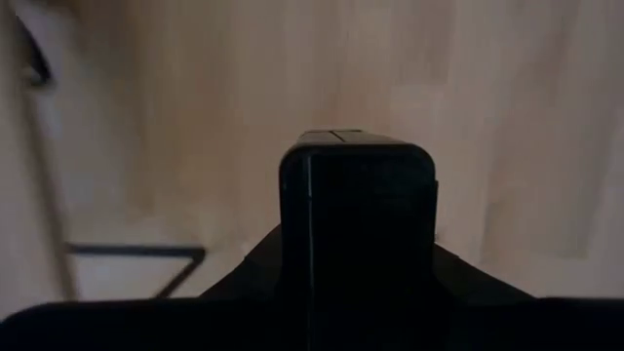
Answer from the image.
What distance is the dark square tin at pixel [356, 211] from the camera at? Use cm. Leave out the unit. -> 6.9
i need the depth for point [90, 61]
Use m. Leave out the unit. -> 0.283
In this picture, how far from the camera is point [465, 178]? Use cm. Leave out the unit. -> 27.1
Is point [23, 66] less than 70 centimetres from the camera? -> yep
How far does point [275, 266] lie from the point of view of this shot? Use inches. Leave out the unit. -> 2.8
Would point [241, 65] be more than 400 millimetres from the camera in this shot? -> nope
